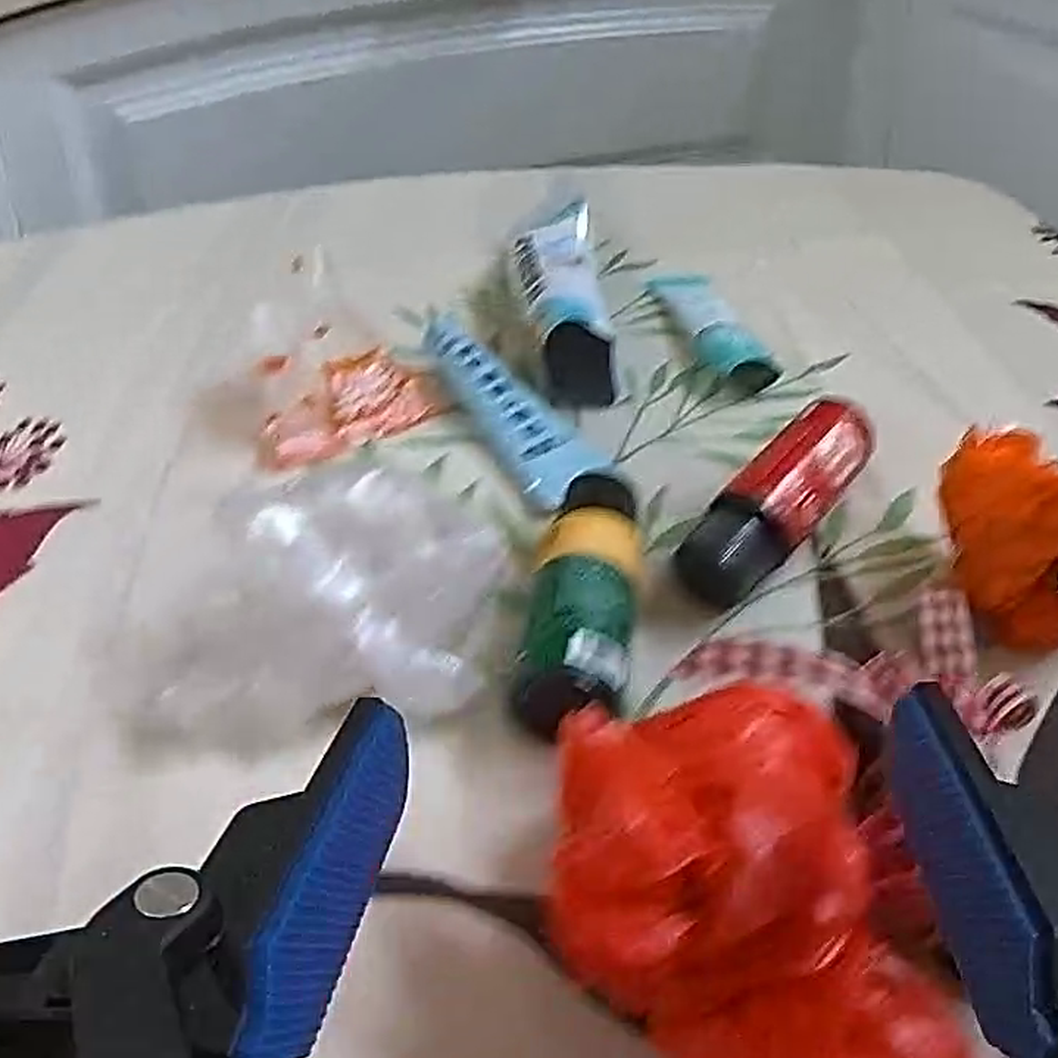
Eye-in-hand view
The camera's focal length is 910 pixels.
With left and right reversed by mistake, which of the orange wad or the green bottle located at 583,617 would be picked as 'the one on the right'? the green bottle
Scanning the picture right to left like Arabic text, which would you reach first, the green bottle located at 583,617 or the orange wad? the orange wad
